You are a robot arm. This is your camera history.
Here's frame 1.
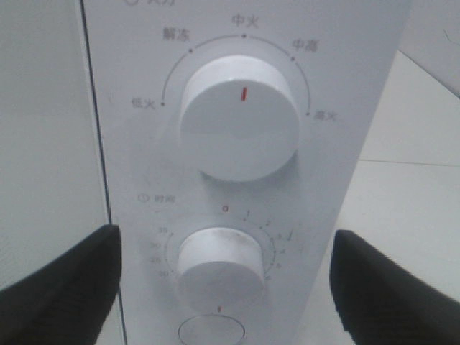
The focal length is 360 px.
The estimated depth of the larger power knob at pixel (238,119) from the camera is 10.5cm.
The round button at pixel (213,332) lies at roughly 19.2cm from the camera.
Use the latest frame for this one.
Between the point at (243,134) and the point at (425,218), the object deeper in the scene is the point at (425,218).
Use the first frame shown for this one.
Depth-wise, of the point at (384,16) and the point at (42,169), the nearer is the point at (384,16).
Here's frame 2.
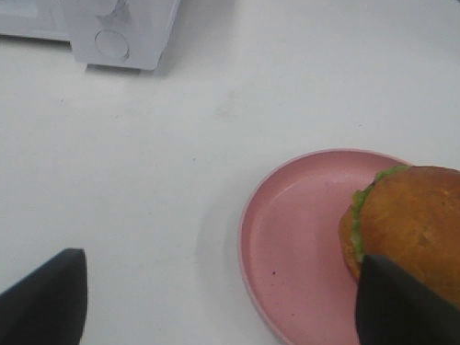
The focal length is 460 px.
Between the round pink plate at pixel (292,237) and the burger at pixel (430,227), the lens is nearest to the burger.
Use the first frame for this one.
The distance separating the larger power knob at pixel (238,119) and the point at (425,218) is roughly 32.7cm.
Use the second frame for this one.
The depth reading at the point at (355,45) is 57.1cm.
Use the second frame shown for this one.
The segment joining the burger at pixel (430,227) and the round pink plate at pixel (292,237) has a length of 12.0cm.
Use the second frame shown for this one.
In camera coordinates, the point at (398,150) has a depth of 46.8cm.
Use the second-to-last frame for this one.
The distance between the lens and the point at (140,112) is 12.1cm.
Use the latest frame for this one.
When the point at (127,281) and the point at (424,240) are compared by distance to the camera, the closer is the point at (424,240).
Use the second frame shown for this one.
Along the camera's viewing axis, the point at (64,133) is 46.7cm out.
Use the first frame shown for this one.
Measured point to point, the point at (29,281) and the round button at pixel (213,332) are 13.5cm apart.
